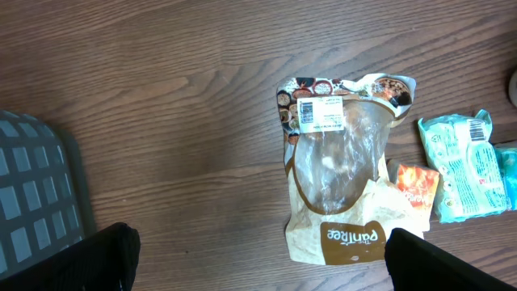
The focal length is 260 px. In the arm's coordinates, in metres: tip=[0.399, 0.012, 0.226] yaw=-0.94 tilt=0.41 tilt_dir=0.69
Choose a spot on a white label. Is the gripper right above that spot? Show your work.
White label: at (320, 109)
Spot straight below the gripper: (263, 164)
Offset right in the image ≈ 0.061 m
Offset up in the image ≈ 0.065 m
Image right, in the arm's axes = (cos(yaw), sin(yaw)) = (cos(-0.94), sin(-0.94)) = (0.590, -0.808)
Image up, in the arm's axes = (-sin(yaw), cos(yaw)) = (0.808, 0.590)
Move = offset right × image right + offset up × image up = 0.061 × (0.590, -0.808) + 0.065 × (0.808, 0.590) = (0.089, -0.011) m
Target = tip + move = (0.399, 0.012) + (0.089, -0.011) = (0.488, 0.001) m
Distance to move = √(0.089² + (-0.011)²) = 0.090 m
Lined up (within 0.02 m)? 0.090 ≥ 0.02, so no
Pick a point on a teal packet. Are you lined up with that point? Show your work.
Teal packet: at (471, 197)
Spot straight below the gripper: (263, 164)
Offset right in the image ≈ 0.232 m
Offset up in the image ≈ -0.032 m
Image right, in the arm's axes = (cos(yaw), sin(yaw)) = (cos(-0.94), sin(-0.94)) = (0.590, -0.808)
Image up, in the arm's axes = (-sin(yaw), cos(yaw)) = (0.808, 0.590)
Move = offset right × image right + offset up × image up = 0.232 × (0.590, -0.808) + (-0.032) × (0.808, 0.590) = (0.111, -0.206) m
Target = tip + move = (0.399, 0.012) + (0.111, -0.206) = (0.510, -0.194) m
Distance to move = √(0.111² + (-0.206)²) = 0.234 m
Lined up (within 0.02 m)? 0.234 ≥ 0.02, so no
